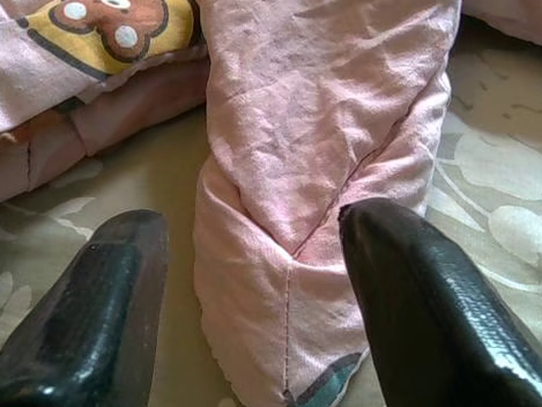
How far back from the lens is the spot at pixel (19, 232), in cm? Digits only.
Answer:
21
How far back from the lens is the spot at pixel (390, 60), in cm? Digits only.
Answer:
19
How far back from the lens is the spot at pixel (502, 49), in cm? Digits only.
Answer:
28
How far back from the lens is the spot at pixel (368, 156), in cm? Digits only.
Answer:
19
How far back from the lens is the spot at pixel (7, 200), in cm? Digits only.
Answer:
21
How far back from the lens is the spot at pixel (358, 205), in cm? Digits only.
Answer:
10
